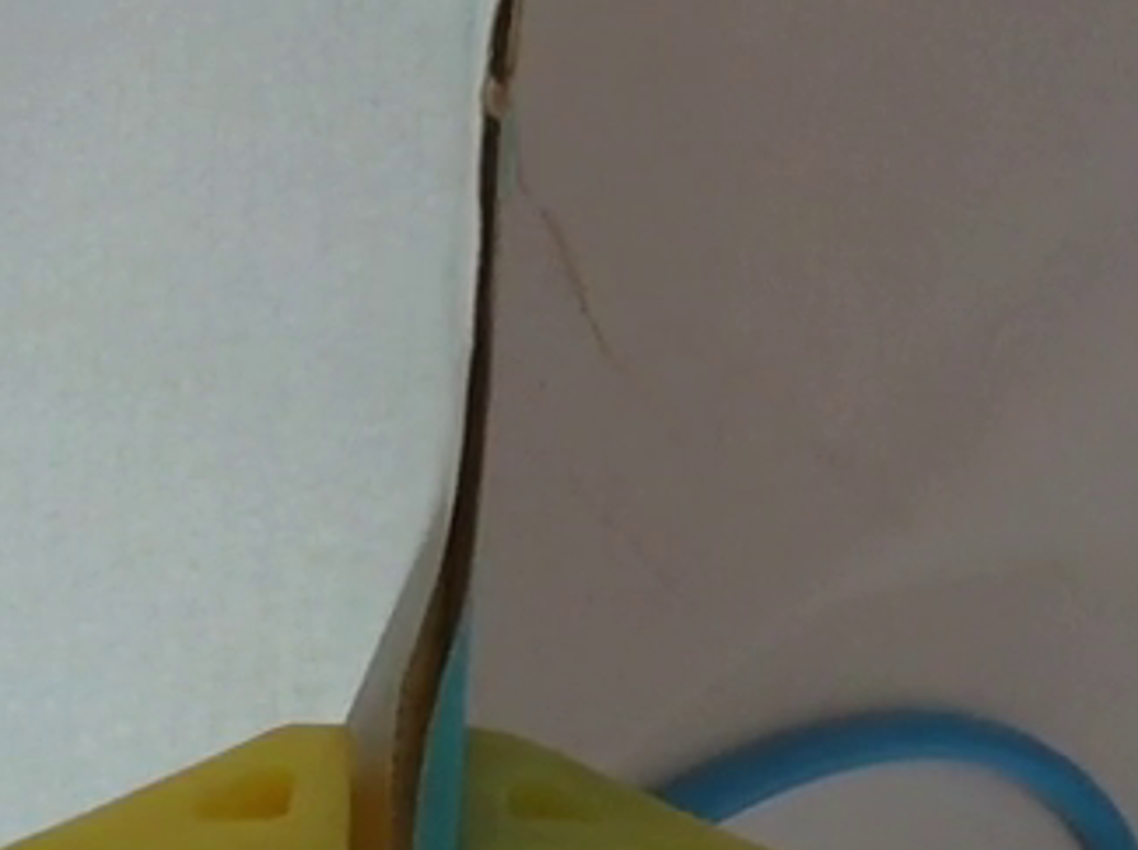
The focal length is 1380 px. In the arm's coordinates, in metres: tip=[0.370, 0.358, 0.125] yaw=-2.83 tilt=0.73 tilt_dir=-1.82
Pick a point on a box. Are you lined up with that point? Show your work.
Box: at (933, 82)
Spot straight below the gripper: (57, 637)
Gap right in the picture ≈ 0.166 m
Gap up in the picture ≈ 0.101 m
Picture right, in the arm's axes = (cos(yaw), sin(yaw)) = (cos(-2.83), sin(-2.83)) = (-0.952, -0.307)
Picture up, in the arm's axes = (-sin(yaw), cos(yaw)) = (0.307, -0.952)
Move = gap right × picture right + gap up × picture up = 0.166 × (-0.952, -0.307) + 0.101 × (0.307, -0.952) = (-0.127, -0.147) m
New position = tip + move = (0.370, 0.358) + (-0.127, -0.147) = (0.243, 0.211) m
Length of the move = √((-0.127)² + (-0.147)²) = 0.194 m
Lined up (within 0.02 m)? 0.194 ≥ 0.02, so no
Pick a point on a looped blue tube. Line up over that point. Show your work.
Looped blue tube: at (793, 760)
Spot straight below the gripper: (57, 637)
Gap right in the picture ≈ 0.124 m
Gap up in the picture ≈ -0.025 m
Picture right, in the arm's axes = (cos(yaw), sin(yaw)) = (cos(-2.83), sin(-2.83)) = (-0.952, -0.307)
Picture up, in the arm's axes = (-sin(yaw), cos(yaw)) = (0.307, -0.952)
Move = gap right × picture right + gap up × picture up = 0.124 × (-0.952, -0.307) + (-0.025) × (0.307, -0.952) = (-0.126, -0.014) m
New position = tip + move = (0.370, 0.358) + (-0.126, -0.014) = (0.244, 0.344) m
Length of the move = √((-0.126)² + (-0.014)²) = 0.127 m
Lined up to begin with (within 0.02 m)? 0.127 ≥ 0.02, so no
